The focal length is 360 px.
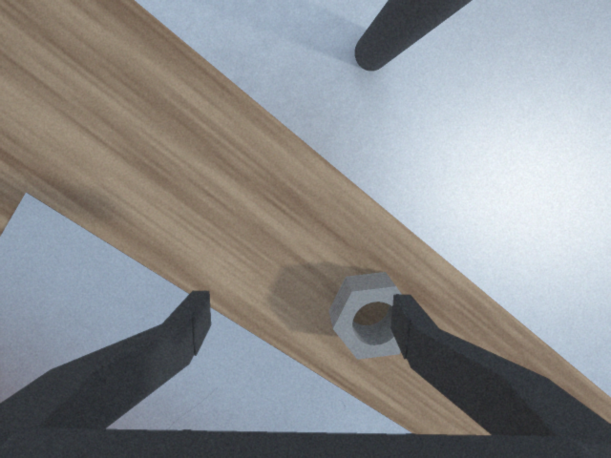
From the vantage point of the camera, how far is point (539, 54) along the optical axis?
95.0 cm

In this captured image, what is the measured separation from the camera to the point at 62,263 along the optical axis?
0.621 ft

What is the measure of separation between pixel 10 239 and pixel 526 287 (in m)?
1.26

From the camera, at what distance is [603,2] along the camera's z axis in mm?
926

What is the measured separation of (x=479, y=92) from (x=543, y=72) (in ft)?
0.57

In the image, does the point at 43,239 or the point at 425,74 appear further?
the point at 425,74

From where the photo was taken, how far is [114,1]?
16.2 cm

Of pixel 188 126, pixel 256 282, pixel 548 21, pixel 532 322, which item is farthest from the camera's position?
pixel 532 322

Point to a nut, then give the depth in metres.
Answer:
(354, 299), 0.181 metres

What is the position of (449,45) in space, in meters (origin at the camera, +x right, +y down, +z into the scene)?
(0.370, -0.473, 0.933)

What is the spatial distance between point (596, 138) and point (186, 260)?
1.23 meters

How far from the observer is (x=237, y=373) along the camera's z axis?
0.21m

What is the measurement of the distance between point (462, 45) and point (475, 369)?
1053 millimetres

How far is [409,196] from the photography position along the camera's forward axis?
102.6cm

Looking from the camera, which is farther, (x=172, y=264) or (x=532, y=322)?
(x=532, y=322)

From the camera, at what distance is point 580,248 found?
109.0cm

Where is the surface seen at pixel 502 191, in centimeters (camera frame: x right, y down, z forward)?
(56.3, -10.8, 103.5)

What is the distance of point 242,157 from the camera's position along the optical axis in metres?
0.18
